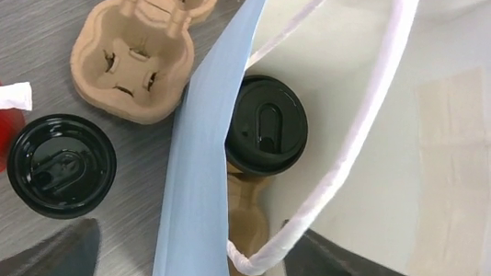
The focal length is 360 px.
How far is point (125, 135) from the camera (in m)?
0.390
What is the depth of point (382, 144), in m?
0.250
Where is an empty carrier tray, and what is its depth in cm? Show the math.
Position in the image: (146, 40)
Edge pixels: (94, 8), (193, 45)
Size in pixels = sqrt((193 - 94)^2 + (45 - 8)^2) = 106 px
Physical size ≈ 9.6 cm
Depth = focal length * physical size / size in pixels = 360 * 9.6 / 106 = 32.6 cm
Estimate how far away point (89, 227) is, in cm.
13.2
